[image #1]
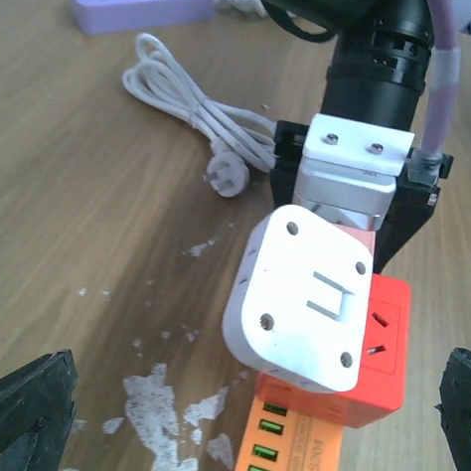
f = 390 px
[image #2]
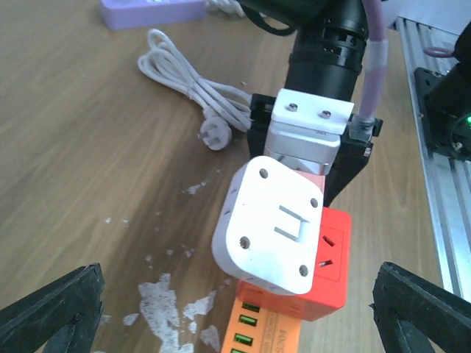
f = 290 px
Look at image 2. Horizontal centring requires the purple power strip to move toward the right.
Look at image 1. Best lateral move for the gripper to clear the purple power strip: right.
